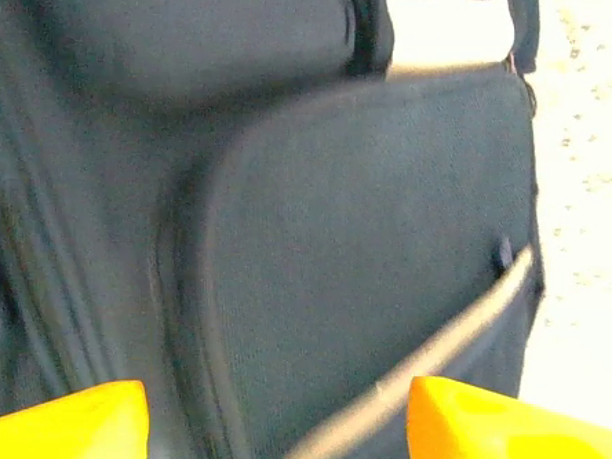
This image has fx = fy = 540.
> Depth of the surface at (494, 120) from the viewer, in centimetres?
It's roughly 27.6 centimetres from the lens.
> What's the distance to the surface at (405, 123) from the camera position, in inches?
Its depth is about 8.6 inches.
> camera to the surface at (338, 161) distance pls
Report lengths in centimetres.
19.1 centimetres or so.
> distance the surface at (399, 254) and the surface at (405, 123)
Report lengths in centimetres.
I'd say 5.3 centimetres.
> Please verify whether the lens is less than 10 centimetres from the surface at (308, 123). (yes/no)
no
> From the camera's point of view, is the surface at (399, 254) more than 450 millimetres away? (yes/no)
no
